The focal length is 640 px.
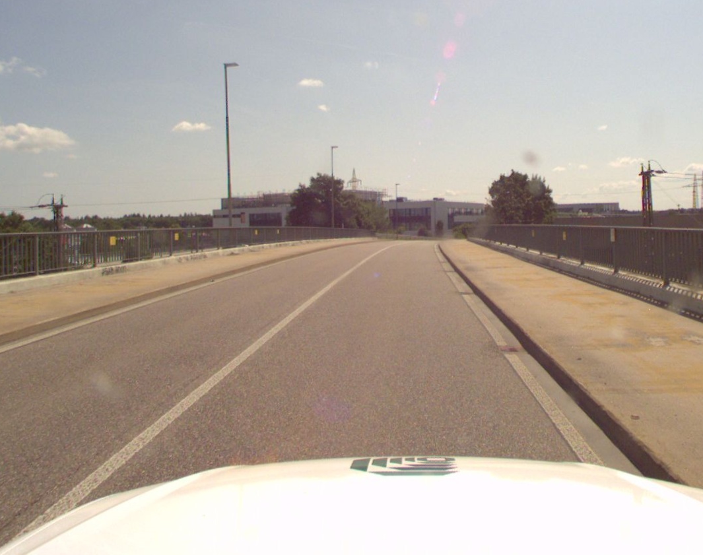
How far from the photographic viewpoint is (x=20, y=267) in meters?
13.4

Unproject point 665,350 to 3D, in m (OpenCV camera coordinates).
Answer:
(3.16, 0.72, 6.31)

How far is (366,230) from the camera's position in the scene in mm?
73661

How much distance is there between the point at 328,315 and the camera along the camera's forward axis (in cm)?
1026

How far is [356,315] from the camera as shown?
10.2 m

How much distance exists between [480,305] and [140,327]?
551cm

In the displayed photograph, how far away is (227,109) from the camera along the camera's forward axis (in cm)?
2870

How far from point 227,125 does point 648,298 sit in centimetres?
2250

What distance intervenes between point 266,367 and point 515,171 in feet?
245

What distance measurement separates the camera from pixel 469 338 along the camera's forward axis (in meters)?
8.05

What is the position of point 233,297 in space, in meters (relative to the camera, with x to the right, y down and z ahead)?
(-2.30, 0.36, 12.97)

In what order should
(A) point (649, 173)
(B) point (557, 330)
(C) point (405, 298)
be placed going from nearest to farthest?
1. (B) point (557, 330)
2. (C) point (405, 298)
3. (A) point (649, 173)

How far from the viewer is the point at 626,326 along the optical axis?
7.73 metres

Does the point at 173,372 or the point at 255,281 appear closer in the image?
the point at 173,372

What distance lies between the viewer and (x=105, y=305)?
11174 mm

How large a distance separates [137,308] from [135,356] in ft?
14.1

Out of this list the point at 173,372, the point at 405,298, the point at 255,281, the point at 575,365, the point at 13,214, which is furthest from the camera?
the point at 13,214

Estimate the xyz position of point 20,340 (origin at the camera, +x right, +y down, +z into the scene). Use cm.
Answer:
(-422, 77, 866)

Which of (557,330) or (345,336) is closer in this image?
(557,330)

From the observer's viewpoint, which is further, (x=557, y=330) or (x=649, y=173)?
(x=649, y=173)

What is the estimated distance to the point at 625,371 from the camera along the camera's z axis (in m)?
5.54

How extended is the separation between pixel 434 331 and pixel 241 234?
22.0 meters

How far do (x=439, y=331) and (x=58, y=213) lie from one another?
44236 millimetres
